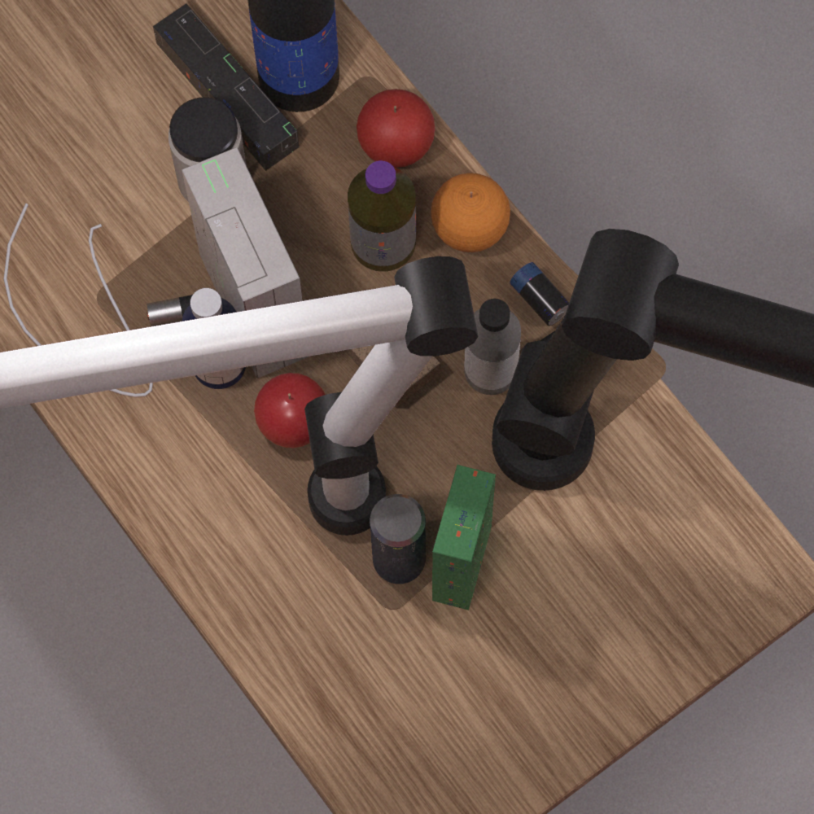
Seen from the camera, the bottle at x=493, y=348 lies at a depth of 241 cm.
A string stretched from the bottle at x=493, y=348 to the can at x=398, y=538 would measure 22 cm.
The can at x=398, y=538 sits 232 cm from the camera.
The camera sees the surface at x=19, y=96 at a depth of 264 cm.
